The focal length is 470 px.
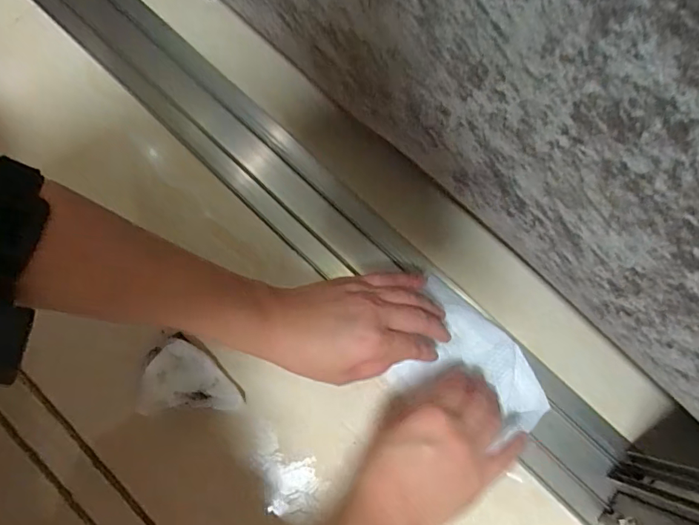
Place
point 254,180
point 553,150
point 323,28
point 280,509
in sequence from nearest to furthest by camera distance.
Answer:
1. point 553,150
2. point 323,28
3. point 280,509
4. point 254,180

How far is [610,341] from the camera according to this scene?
40.4cm

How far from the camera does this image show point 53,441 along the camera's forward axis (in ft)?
1.26

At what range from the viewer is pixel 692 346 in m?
0.26

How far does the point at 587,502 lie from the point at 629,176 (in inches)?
11.90

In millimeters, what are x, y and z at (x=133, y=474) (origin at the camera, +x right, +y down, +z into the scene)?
(-176, 173, 385)

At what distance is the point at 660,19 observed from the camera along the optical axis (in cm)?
14.7

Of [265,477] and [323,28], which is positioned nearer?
[323,28]

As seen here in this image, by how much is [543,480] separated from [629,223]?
0.841 ft

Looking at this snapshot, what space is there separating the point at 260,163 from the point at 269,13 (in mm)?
133

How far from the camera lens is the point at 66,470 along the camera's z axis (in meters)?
0.38

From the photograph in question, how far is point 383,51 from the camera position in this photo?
10.62 inches

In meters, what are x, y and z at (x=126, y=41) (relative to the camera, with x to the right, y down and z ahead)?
(-0.224, -0.221, 0.473)

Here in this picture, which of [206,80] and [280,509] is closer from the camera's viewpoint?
[280,509]

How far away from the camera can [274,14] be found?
339 millimetres

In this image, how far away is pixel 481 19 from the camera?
20.0cm

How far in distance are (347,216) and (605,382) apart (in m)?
0.27

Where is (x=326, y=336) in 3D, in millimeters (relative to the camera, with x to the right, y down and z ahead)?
(-15, 47, 304)

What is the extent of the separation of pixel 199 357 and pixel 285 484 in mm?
124

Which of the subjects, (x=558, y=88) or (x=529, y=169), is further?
(x=529, y=169)

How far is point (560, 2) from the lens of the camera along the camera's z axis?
0.550 feet

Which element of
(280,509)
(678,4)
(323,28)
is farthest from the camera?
(280,509)

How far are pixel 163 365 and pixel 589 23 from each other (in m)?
0.36
